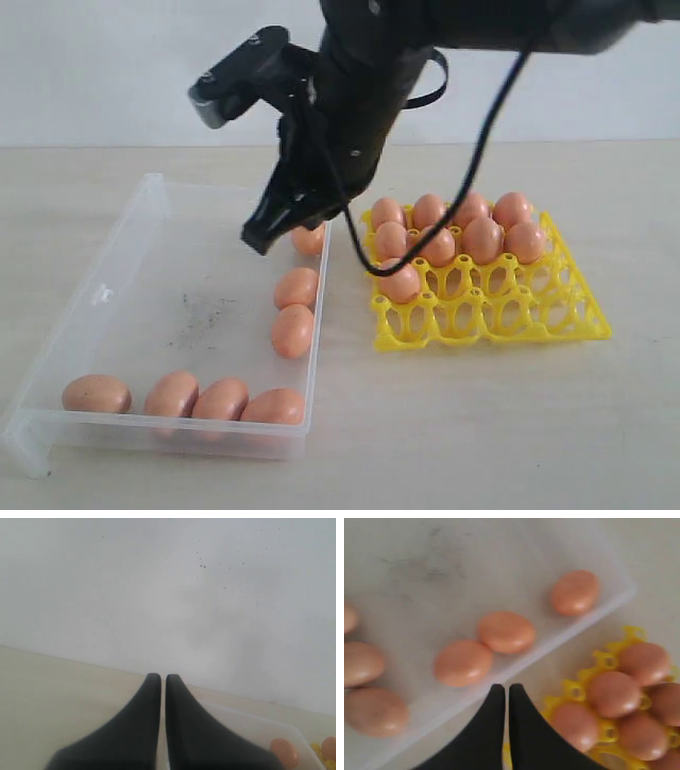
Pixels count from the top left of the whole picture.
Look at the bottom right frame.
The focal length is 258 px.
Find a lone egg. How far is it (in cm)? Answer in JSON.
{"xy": [575, 591], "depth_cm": 26.6}
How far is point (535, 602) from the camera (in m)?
0.30
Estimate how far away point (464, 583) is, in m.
0.28
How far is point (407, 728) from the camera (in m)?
0.26
